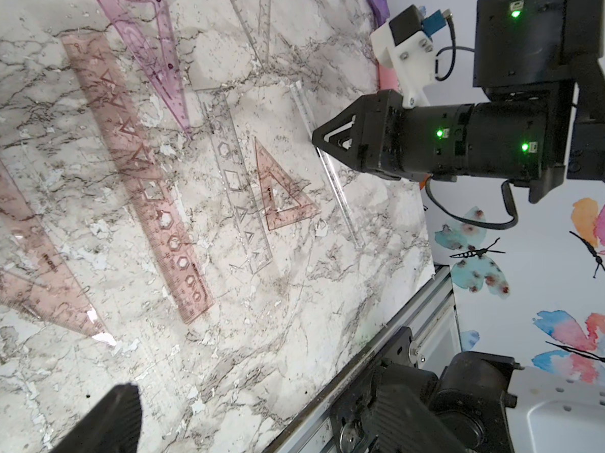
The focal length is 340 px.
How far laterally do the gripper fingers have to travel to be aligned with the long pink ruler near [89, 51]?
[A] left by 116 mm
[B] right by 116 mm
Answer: A
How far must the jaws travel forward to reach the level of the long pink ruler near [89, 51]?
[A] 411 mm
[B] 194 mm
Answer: B
